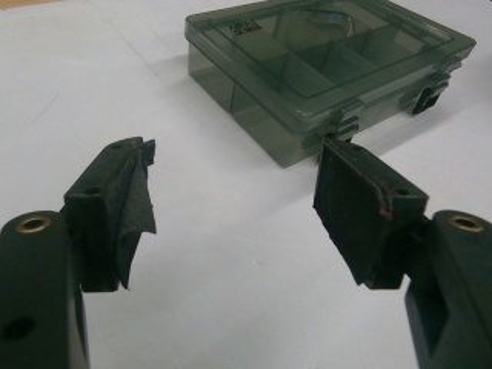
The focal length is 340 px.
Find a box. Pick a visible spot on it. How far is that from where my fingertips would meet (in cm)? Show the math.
Where the fingertips would meet: at (230, 170), depth ≈ 10.8 cm
Box: at (283, 43), depth ≈ 25.3 cm
Forward = object depth − fingertip depth = 25.3 − 10.8 = 14.5 cm
Right of the fingertips ≈ 4.7 cm
Down from the fingertips ≈ -10.3 cm
Straight-line distance = √(forward² + right² + down²) = √(14.5² + 4.7² + (-10.3)²) = 18.4 cm
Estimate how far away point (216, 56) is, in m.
0.232
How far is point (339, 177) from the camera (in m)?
0.099
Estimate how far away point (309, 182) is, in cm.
22.3
